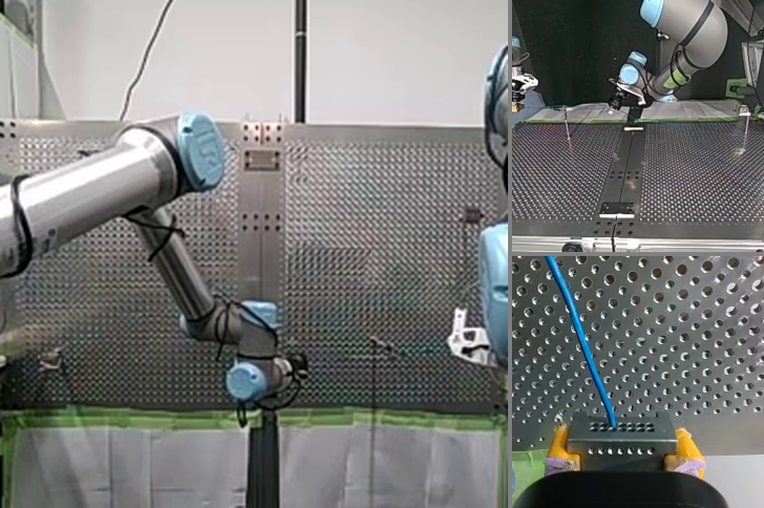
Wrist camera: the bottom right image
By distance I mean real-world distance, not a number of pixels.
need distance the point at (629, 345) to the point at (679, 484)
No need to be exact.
23 cm
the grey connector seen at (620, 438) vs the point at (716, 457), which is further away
the point at (716, 457)
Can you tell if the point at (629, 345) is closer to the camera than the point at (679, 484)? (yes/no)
no
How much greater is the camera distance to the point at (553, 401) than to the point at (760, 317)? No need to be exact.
7 cm
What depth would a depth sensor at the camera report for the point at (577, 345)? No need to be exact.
31 cm
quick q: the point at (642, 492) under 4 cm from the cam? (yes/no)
no
